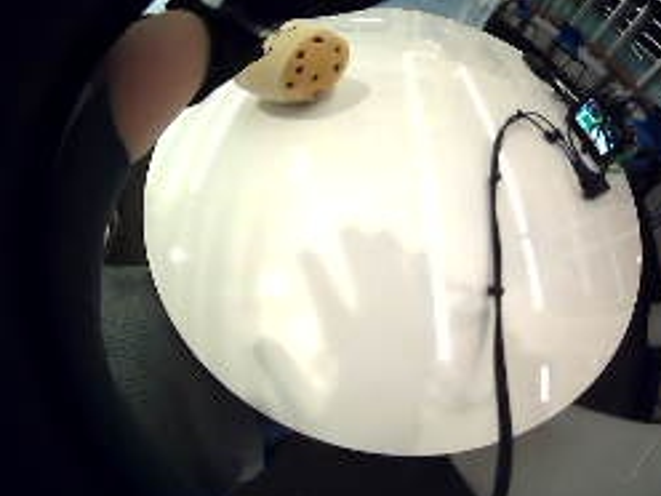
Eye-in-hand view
the spot at pixel <526, 121> distance from viewpoint ... 217mm
depth reading for the spot at pixel <489, 177> ... 200mm
point-to-point distance the spot at pixel <481, 334>–the spot at pixel <534, 246> ... 124mm
depth of the spot at pixel <481, 334> ... 157mm
the spot at pixel <502, 124> distance from viewpoint ... 218mm
the spot at pixel <534, 246> range from camera ... 169mm
the spot at pixel <526, 121> to the spot at pixel <489, 177> dist ... 189mm
